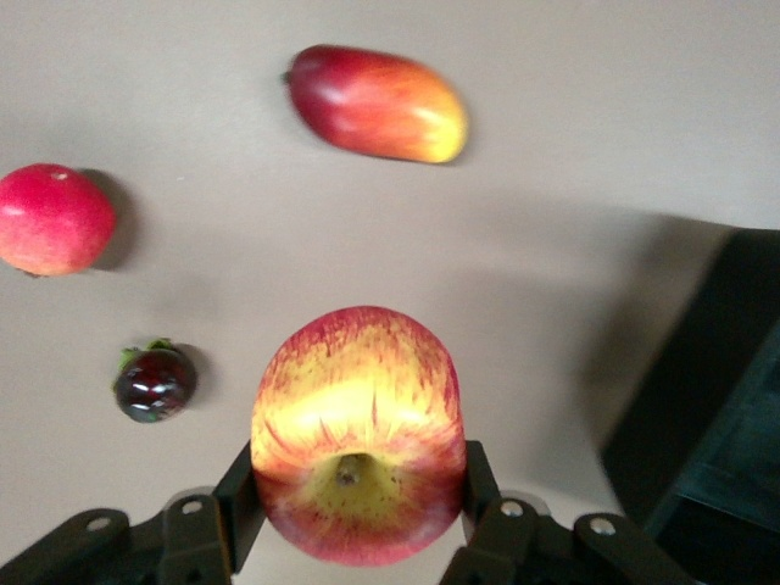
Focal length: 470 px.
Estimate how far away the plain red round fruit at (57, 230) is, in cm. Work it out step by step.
True size ~ 7.8 cm
Opposite edges: (57, 165), (57, 274)
Size in the image = 274 - 165 = 109 px
Depth = focal length * true size / size in the image = 470 * 7.8 / 109 = 33.6 cm
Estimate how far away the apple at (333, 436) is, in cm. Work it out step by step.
True size ~ 6.0 cm
Opposite edges: (251, 436), (463, 436)
Size in the image = 463 - 251 = 212 px
Depth = focal length * true size / size in the image = 470 * 6.0 / 212 = 13.3 cm
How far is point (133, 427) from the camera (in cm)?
42.8
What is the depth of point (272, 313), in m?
0.389
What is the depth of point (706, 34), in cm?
31.7
